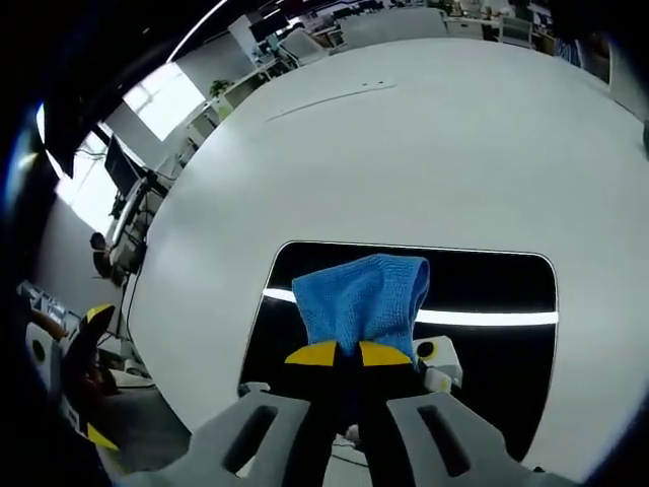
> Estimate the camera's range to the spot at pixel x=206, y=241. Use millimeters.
268
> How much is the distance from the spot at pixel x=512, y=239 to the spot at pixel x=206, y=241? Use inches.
14.0
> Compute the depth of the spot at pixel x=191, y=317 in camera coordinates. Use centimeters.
21.4
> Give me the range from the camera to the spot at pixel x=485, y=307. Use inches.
4.4
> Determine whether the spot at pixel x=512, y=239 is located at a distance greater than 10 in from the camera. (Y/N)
N
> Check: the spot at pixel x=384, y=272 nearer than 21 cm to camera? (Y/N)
Y
